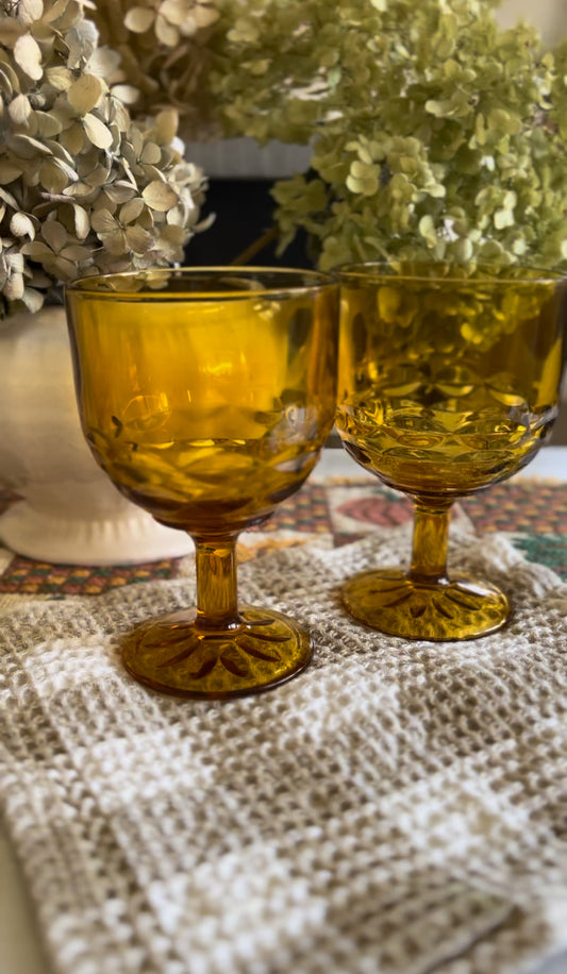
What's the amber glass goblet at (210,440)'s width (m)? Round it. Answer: 0.07 m
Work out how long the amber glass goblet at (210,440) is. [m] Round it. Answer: 0.13 m
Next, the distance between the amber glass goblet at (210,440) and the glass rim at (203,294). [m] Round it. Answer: 0.06 m
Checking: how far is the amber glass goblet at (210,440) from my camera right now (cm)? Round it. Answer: 43 cm
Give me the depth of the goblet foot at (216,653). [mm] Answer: 430 mm
